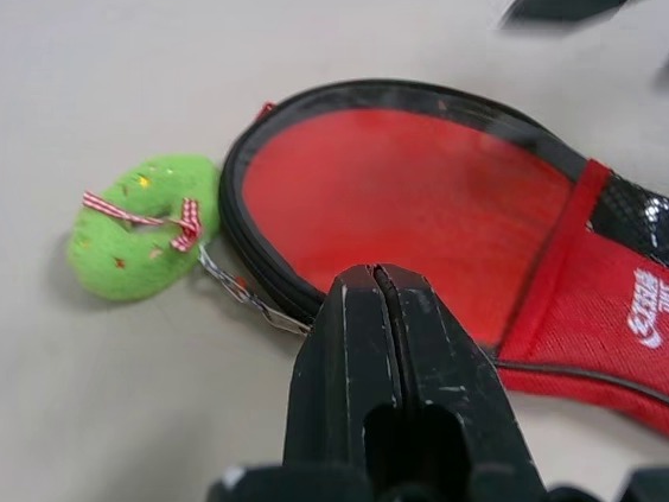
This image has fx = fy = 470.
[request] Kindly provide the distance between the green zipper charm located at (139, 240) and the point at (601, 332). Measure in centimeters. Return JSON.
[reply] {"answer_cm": 17.3}
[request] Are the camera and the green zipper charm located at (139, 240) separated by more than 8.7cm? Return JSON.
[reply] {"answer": true}
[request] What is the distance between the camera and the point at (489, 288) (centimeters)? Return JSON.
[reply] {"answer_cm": 18.2}
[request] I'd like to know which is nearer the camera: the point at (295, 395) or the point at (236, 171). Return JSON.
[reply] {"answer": "point at (295, 395)"}
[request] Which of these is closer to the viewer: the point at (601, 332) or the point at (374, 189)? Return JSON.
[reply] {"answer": "point at (601, 332)"}
